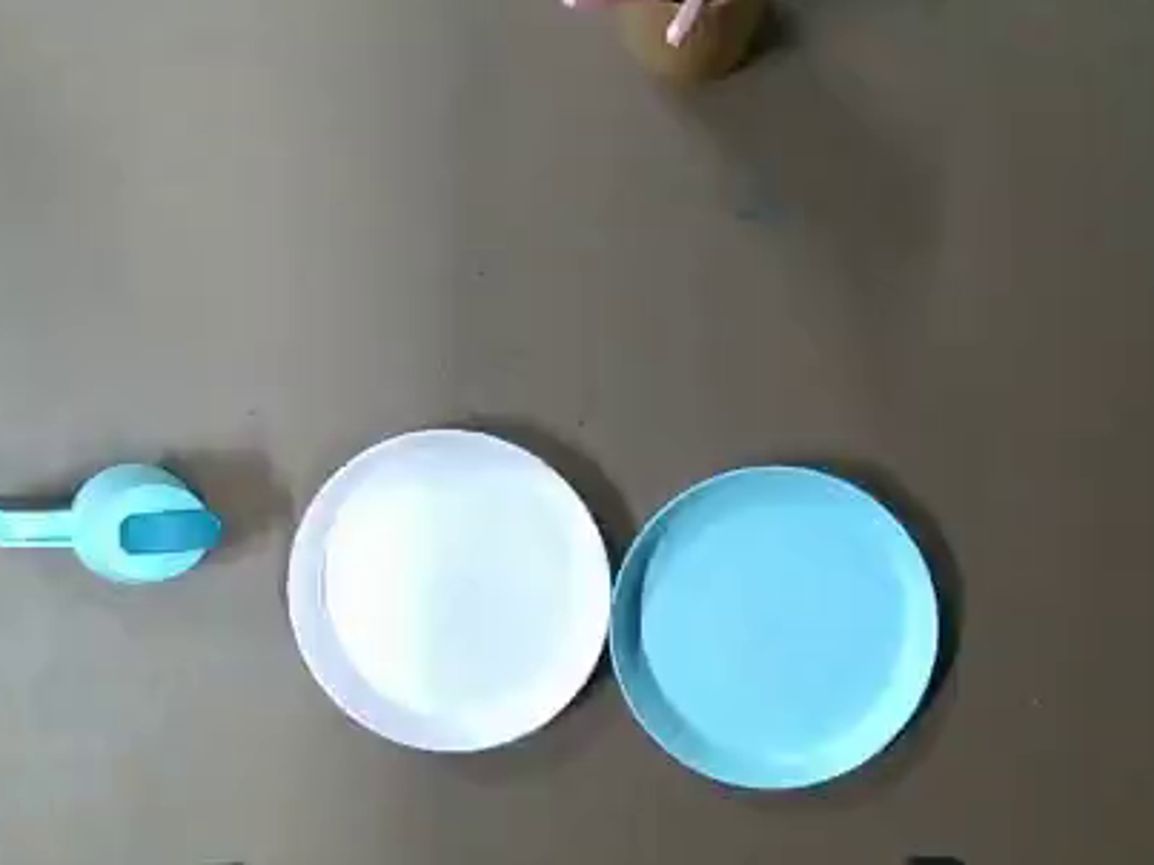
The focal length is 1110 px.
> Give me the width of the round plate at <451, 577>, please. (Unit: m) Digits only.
0.183
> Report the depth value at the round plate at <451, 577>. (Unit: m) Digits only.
0.640
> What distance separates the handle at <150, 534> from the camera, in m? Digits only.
0.584
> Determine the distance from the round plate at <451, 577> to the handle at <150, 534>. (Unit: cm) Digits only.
16.2
